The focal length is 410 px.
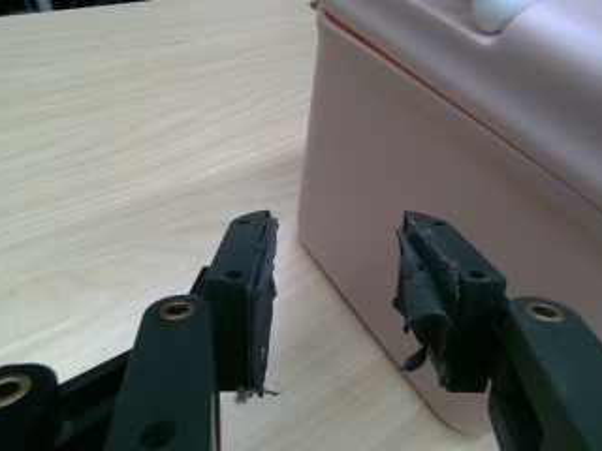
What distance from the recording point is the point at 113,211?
0.794ft

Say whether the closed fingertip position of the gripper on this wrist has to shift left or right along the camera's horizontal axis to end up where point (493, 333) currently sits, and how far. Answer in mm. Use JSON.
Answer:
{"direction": "right", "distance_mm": 25}

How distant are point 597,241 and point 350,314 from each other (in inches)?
5.13

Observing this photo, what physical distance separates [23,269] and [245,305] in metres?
0.187

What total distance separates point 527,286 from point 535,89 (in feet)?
0.180

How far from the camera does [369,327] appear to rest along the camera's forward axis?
0.202 metres

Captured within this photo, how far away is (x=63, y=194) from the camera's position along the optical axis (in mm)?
247

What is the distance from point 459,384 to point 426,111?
79mm

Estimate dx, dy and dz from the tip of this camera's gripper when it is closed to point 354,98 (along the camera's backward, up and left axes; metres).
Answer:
(-0.038, 0.049, -0.009)

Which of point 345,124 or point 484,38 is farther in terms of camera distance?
point 345,124

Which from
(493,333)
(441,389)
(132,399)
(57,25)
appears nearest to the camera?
(132,399)

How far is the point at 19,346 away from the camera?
0.181 metres

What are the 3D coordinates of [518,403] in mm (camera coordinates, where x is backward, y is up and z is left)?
(-69, -30, -37)

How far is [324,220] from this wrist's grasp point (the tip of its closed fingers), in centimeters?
9.2

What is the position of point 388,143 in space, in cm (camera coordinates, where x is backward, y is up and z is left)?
(-14.4, 2.9, -3.1)

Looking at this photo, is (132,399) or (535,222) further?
(535,222)

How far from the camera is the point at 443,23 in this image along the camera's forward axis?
4.27 inches

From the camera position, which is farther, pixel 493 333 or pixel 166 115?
pixel 166 115

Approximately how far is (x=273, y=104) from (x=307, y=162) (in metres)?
0.163

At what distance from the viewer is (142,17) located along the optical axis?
431 millimetres

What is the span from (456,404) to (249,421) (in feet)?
0.280

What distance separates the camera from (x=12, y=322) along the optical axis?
188 mm

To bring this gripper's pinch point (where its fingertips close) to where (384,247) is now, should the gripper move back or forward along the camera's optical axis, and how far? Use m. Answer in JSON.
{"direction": "forward", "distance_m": 0.057}

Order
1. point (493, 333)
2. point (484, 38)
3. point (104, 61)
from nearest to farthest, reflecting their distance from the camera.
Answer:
point (493, 333), point (484, 38), point (104, 61)

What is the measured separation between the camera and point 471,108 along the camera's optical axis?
0.354 ft

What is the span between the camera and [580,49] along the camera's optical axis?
88 mm

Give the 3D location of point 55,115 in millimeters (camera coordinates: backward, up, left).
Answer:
(-298, 81, 180)
